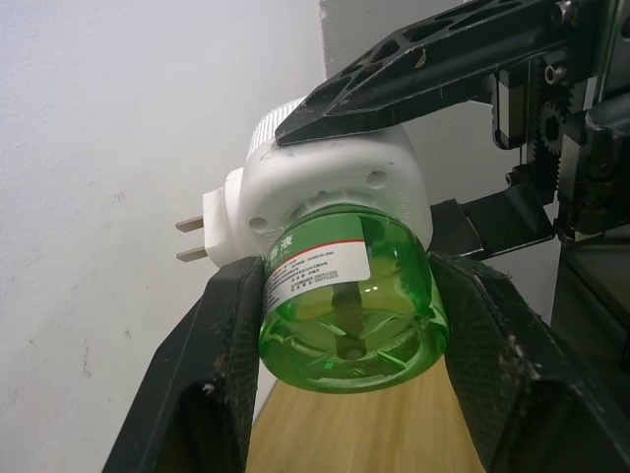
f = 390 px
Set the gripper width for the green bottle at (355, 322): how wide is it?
3.6 cm.
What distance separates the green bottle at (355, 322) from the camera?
8.0 cm.
